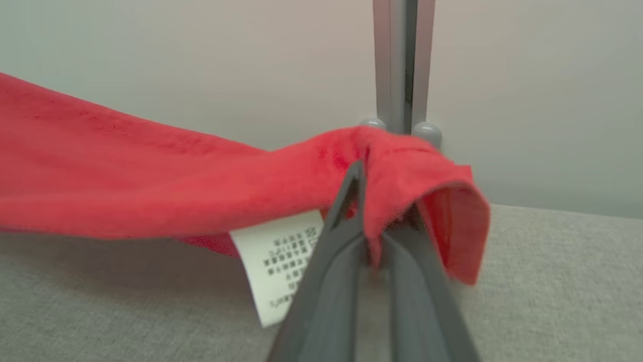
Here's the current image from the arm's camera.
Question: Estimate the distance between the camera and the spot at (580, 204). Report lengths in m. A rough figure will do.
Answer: 0.46 meters

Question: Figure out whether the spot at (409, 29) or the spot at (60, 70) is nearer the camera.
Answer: the spot at (409, 29)

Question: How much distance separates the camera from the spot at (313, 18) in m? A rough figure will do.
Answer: 0.42 meters

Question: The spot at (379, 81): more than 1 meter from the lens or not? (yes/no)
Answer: no

